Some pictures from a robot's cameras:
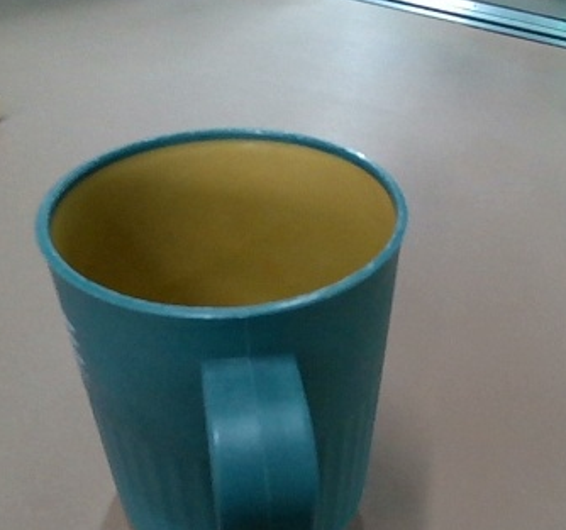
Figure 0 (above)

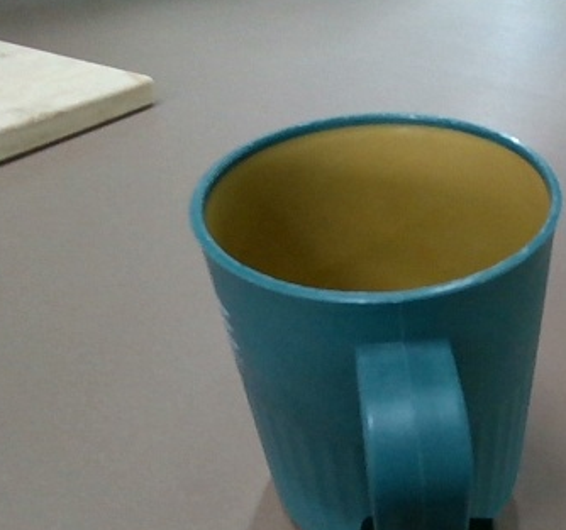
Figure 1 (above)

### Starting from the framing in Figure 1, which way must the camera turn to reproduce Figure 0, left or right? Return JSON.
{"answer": "right"}

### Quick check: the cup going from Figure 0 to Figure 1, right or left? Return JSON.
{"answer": "right"}

